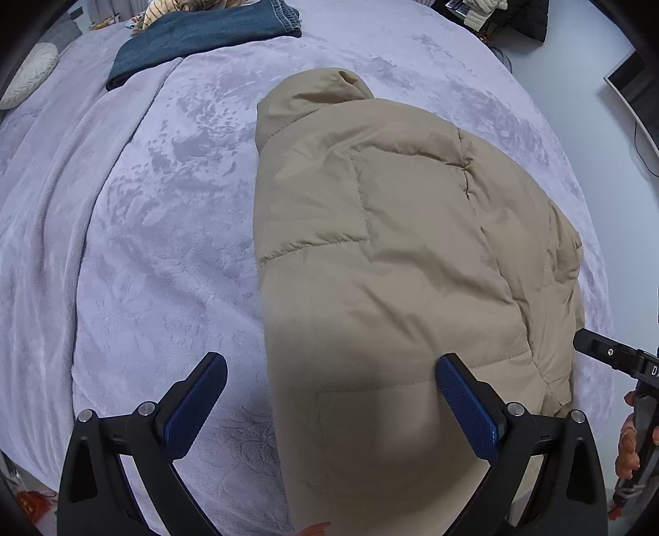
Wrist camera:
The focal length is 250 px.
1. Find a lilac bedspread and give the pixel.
(157, 264)
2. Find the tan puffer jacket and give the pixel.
(404, 264)
